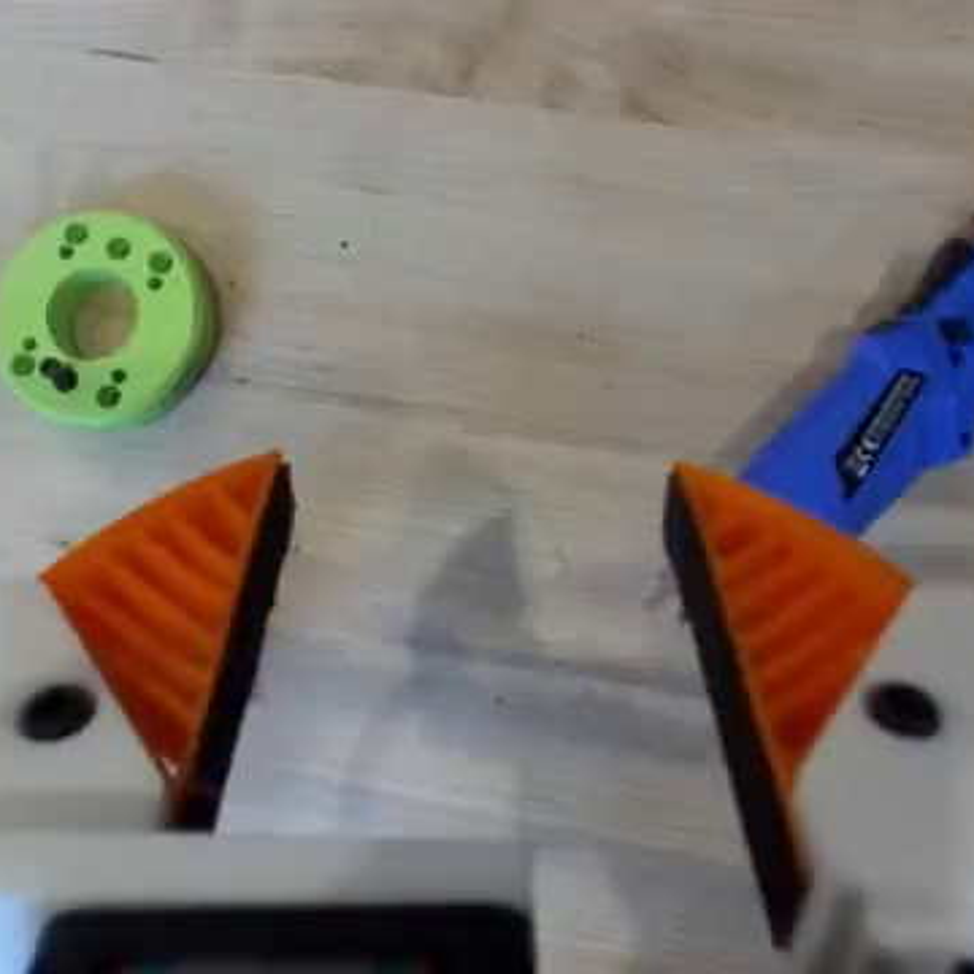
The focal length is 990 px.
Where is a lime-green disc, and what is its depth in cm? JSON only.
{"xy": [87, 252], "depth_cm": 40.0}
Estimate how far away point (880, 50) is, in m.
0.40
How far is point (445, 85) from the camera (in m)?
0.41
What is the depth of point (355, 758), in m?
0.39
